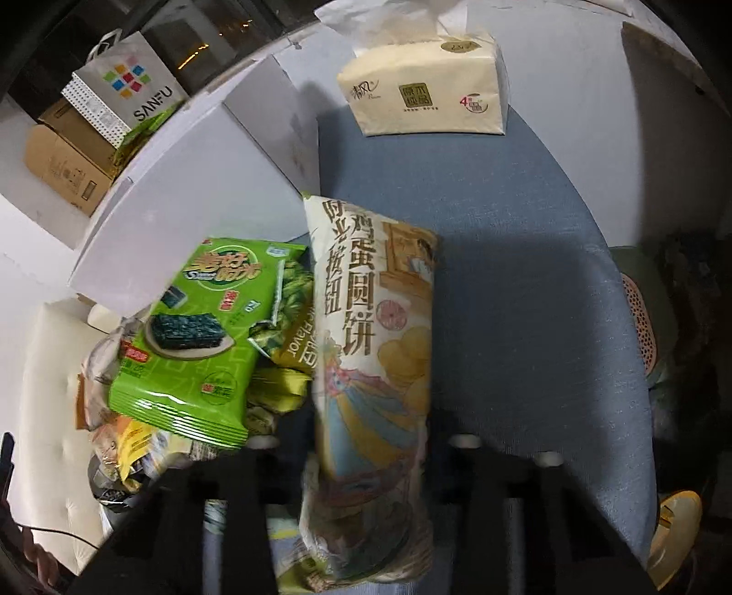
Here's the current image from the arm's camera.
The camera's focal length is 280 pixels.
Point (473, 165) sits 16.9 centimeters from the camera.
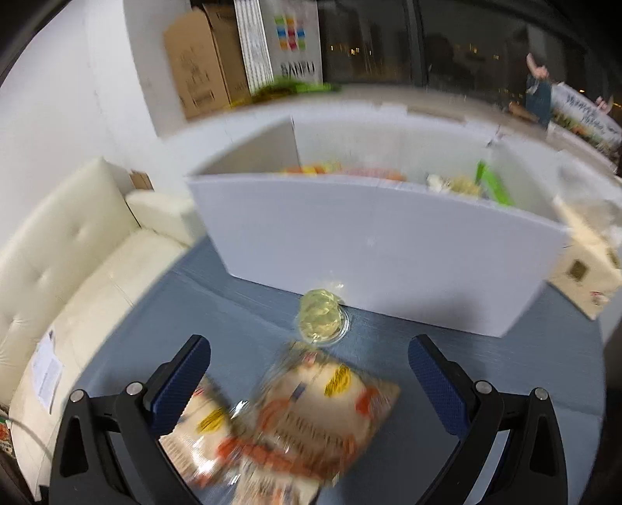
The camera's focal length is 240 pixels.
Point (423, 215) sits 10.9 centimeters from the camera.
